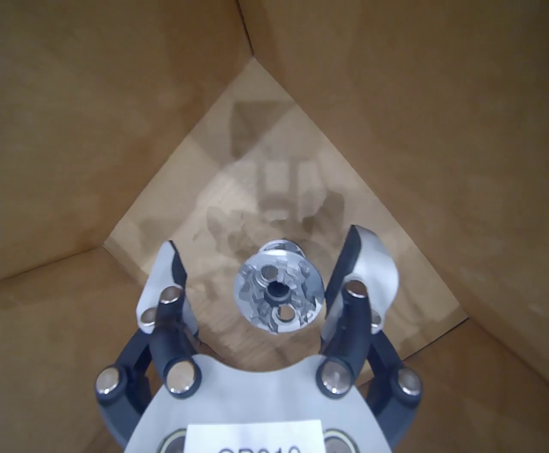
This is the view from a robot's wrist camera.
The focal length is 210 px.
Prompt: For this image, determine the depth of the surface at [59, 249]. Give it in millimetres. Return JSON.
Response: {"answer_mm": 148}

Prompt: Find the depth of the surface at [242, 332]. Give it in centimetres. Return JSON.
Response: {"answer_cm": 20.9}

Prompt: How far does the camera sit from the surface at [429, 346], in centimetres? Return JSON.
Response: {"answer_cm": 19.0}

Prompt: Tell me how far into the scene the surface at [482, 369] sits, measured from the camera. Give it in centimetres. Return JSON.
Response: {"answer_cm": 14.5}

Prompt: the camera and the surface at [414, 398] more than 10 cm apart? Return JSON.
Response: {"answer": false}

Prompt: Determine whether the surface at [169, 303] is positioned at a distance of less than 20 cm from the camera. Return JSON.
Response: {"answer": true}

